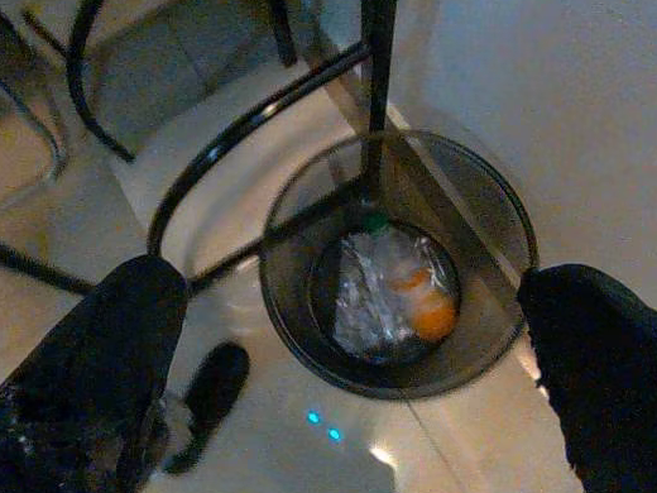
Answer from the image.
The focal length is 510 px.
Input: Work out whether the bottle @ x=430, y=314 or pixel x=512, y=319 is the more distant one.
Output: the bottle @ x=430, y=314
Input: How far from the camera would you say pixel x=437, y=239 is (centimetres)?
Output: 65.4 cm
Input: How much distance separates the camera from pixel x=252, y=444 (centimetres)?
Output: 66.5 cm
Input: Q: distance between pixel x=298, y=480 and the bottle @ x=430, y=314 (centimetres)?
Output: 26.7 cm
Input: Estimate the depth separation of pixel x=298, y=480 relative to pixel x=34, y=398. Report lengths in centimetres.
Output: 58.1 cm
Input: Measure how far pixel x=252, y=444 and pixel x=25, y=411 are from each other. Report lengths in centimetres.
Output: 64.9 cm
